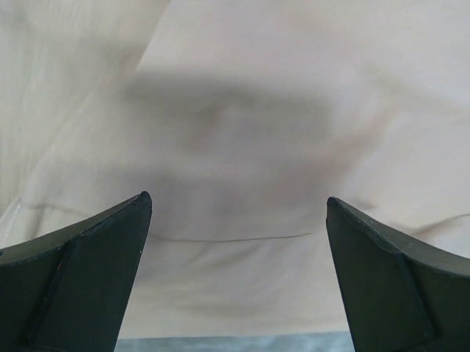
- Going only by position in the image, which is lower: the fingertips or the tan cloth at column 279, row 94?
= The fingertips
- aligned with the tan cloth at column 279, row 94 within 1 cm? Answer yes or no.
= No
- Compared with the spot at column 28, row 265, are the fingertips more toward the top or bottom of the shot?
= Top
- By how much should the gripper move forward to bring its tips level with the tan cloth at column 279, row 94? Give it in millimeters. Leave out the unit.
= 81
